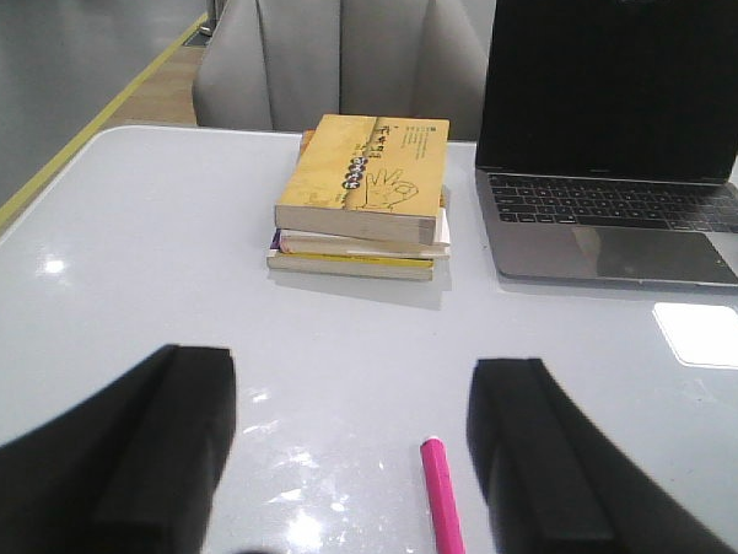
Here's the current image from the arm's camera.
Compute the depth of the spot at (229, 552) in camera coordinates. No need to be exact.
35 cm.

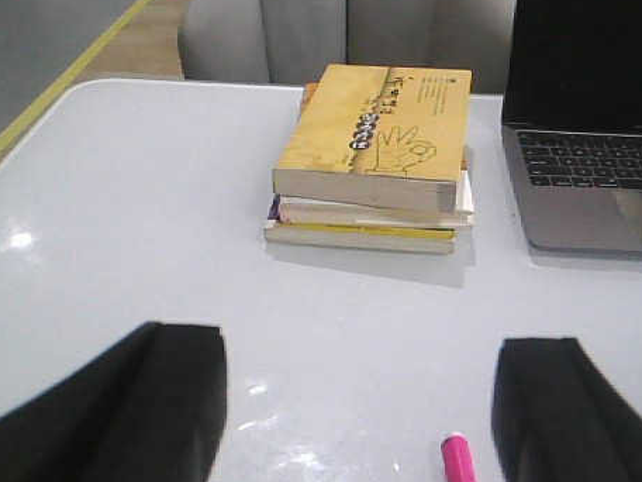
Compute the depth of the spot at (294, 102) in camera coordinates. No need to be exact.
77 cm.

